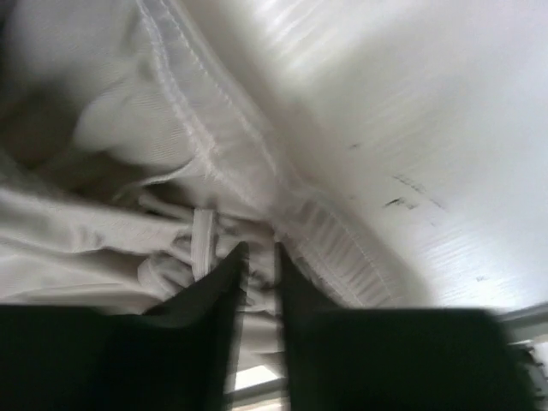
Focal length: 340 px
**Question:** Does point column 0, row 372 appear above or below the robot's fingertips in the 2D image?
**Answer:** below

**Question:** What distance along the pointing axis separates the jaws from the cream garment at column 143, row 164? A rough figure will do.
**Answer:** 2 centimeters

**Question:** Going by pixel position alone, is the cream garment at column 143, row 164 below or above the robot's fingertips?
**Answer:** above

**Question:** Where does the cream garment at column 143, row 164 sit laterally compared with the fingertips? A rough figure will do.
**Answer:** left 5 centimeters

